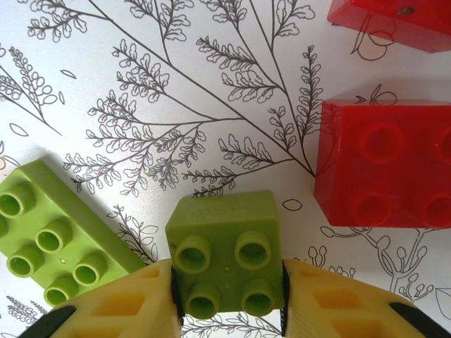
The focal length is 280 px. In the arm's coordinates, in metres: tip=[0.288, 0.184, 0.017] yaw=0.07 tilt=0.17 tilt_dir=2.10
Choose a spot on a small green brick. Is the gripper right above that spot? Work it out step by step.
Small green brick: pixel (224, 241)
Spot straight below the gripper: (231, 273)
Offset right in the picture ≈ -0.002 m
Offset up in the picture ≈ 0.018 m
Picture right, in the arm's axes = (cos(yaw), sin(yaw)) = (cos(0.07), sin(0.07)) = (0.998, 0.070)
Picture up, in the arm's axes = (-sin(yaw), cos(yaw)) = (-0.070, 0.998)
Move = offset right · picture right + offset up · picture up = -0.002 · (0.998, 0.070) + 0.018 · (-0.070, 0.998) = (-0.003, 0.018) m
Target = tip + move = (0.288, 0.184) + (-0.003, 0.018) = (0.285, 0.202) m
Length of the move = √((-0.003)² + 0.018²) = 0.018 m
Lined up (within 0.02 m)? 0.018 < 0.02, so yes
